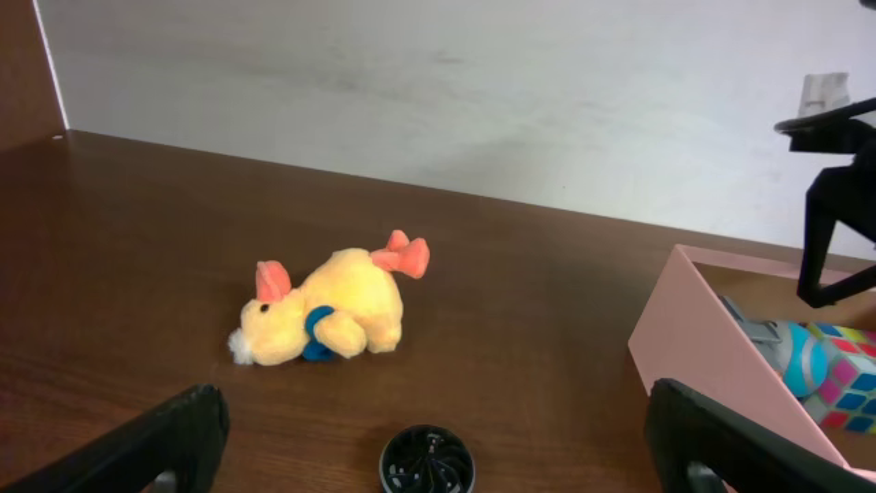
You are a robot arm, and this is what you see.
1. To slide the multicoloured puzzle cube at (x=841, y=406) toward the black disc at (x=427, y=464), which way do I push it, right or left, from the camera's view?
left
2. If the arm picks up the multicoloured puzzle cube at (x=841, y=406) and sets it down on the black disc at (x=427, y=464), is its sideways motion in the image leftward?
yes
